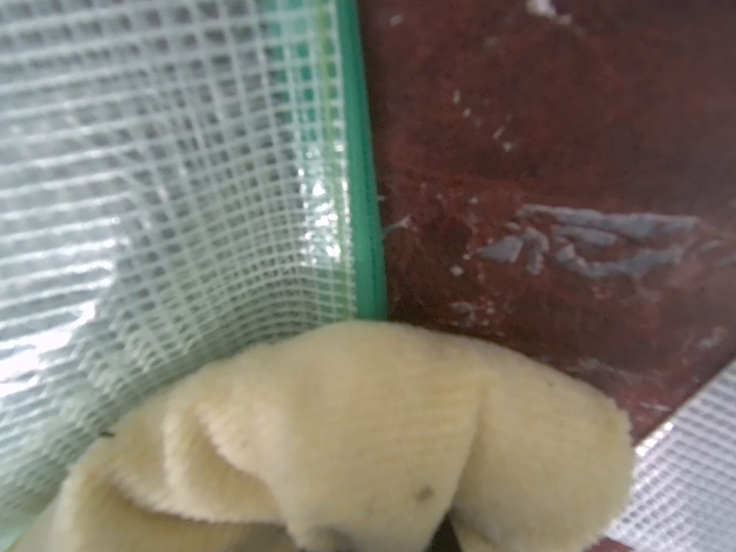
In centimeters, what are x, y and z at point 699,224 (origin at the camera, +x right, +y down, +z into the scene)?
(5.6, -0.8, 6.6)

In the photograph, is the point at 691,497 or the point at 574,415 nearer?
the point at 574,415

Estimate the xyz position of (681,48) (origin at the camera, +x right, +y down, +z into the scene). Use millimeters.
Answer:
(45, -30, 54)

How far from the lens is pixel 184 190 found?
0.07 m

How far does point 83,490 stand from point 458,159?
84 millimetres

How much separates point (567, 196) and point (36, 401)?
10.1cm

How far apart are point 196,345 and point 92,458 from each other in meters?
0.02

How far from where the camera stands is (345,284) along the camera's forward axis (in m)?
0.08

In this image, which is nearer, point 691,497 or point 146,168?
point 146,168

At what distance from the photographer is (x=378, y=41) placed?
59mm

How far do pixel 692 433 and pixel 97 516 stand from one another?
0.394ft

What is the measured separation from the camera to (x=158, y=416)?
7.1 cm

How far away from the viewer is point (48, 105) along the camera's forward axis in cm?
6.1

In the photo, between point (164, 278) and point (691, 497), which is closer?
point (164, 278)

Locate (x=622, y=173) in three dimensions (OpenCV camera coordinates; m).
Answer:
(0.042, -0.016, 0.064)

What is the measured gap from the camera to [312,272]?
78 mm

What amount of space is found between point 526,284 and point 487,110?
0.03m

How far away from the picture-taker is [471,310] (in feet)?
0.27

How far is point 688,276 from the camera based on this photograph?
7.0 cm

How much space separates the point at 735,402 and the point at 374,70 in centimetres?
9.5

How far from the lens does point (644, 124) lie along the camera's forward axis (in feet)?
0.20
